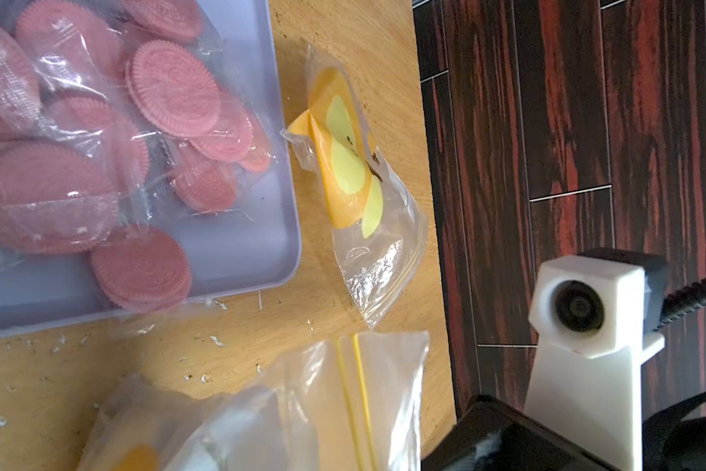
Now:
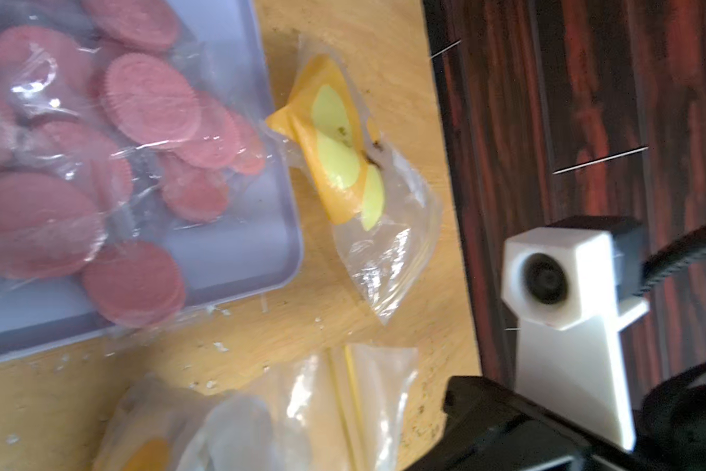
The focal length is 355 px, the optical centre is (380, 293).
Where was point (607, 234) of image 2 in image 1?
moved
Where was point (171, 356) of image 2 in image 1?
[168, 347]
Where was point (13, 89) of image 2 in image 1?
[41, 59]
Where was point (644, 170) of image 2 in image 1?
[609, 205]
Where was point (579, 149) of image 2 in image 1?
[553, 181]
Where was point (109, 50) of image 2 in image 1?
[136, 34]
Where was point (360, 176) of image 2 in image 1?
[365, 185]
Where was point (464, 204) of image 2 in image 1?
[444, 223]
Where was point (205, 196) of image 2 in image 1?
[214, 188]
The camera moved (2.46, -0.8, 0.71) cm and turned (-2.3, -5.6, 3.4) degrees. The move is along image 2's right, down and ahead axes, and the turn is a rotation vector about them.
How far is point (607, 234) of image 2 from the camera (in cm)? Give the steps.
Match in image 1: it moved, so can't triangulate
Depth ≈ 12.1 cm
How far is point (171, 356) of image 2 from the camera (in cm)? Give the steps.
Match in image 1: (168, 347)
Lens distortion: small
Without the rotation = (168, 347) rotated by (2.3, 5.6, -3.4) degrees = (217, 341)
Disparity in x = 217 - 171 = 46 px
Pixels from centre = 217 - 380 = -163 px
Depth = (focal length * move right - pixels from centre * move ahead) / disparity = (355 * 2.46 - (-163) * 0.71) / 46 = (873.3 - (-115.73)) / 46 = 989.03 / 46 = 21.5 cm
